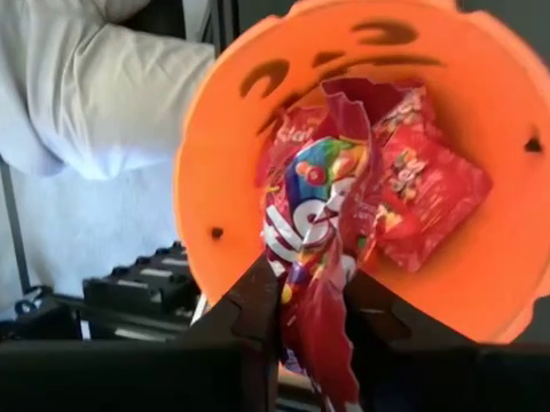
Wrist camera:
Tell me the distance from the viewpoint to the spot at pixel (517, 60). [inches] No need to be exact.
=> 5 in
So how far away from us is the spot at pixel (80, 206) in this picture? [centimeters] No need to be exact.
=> 146 cm
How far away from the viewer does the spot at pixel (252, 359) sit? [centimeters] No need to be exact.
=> 4 cm
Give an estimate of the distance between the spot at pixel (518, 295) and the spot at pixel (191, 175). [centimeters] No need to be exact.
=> 15 cm
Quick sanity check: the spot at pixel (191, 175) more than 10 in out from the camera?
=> nope
